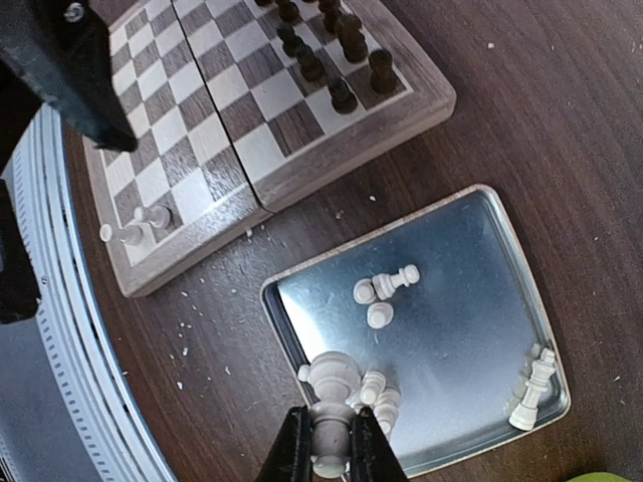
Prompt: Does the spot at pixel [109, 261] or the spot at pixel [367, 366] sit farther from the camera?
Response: the spot at pixel [109, 261]

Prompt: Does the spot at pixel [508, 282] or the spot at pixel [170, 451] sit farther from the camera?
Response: the spot at pixel [170, 451]

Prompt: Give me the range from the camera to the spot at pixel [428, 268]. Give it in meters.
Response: 0.211 meters

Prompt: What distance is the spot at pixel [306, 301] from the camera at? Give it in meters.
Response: 0.228 meters

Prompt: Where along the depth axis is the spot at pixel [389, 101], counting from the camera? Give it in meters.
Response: 0.199 meters

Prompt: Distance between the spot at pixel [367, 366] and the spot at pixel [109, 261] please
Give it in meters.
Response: 0.248 meters

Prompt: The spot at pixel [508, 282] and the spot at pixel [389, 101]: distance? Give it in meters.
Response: 0.138 meters

